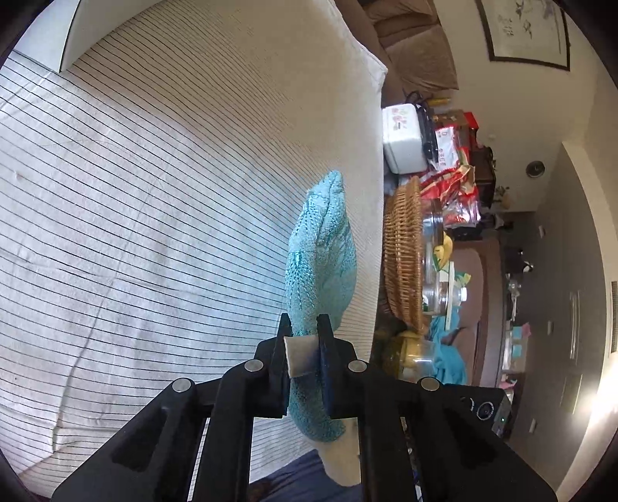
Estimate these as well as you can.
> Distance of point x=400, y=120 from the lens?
0.461 meters.
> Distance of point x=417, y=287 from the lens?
0.363 meters.
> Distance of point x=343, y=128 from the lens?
0.301 meters.
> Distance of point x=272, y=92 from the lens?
0.172 meters.
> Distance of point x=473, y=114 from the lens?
1.551 meters.
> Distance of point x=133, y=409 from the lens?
0.075 meters.
